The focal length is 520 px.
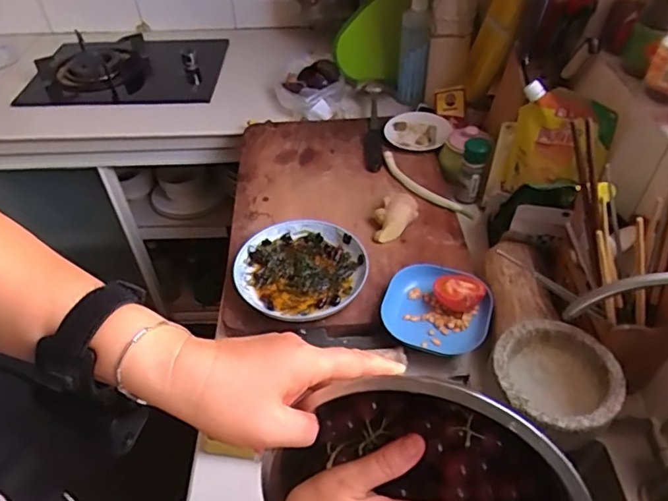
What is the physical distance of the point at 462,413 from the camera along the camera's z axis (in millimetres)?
323

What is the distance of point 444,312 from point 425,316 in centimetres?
2.7

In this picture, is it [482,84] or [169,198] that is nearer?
[482,84]

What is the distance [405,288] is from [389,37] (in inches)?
26.43

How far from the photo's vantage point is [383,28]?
1125mm

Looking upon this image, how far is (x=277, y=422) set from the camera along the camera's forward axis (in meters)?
0.295

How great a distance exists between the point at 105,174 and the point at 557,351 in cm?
99.8

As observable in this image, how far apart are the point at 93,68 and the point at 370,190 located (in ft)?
2.628

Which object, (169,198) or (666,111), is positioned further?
(169,198)

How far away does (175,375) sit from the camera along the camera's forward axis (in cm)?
28.9

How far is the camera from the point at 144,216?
1418 millimetres

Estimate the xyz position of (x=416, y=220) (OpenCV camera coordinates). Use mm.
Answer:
(122, -45, 769)

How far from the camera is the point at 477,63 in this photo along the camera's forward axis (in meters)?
0.996

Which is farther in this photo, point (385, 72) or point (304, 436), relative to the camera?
point (385, 72)

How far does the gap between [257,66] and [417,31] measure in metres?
0.441

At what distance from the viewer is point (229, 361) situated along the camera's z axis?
11.83 inches

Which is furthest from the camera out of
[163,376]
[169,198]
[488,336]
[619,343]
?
[169,198]

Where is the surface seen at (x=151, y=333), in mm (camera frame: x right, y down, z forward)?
(-105, 48, 299)

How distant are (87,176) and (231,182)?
328mm

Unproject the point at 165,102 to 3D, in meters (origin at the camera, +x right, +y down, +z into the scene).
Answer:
(-0.378, -0.331, 1.160)

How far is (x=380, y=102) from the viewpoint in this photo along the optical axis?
1119 millimetres

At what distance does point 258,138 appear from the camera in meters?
0.972

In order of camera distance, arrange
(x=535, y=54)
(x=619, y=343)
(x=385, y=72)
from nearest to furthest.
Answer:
(x=619, y=343) < (x=535, y=54) < (x=385, y=72)
